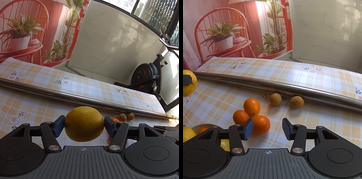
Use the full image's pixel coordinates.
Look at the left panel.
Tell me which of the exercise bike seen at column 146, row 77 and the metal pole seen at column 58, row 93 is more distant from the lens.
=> the exercise bike
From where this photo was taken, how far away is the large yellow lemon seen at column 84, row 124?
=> roughly 114 mm
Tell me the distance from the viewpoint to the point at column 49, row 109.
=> roughly 268 mm
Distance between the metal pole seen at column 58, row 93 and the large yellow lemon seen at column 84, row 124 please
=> roughly 198 mm
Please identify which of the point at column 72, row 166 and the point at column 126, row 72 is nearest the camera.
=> the point at column 72, row 166
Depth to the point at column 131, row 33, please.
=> roughly 1178 mm
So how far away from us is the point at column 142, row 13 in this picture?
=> roughly 1091 mm
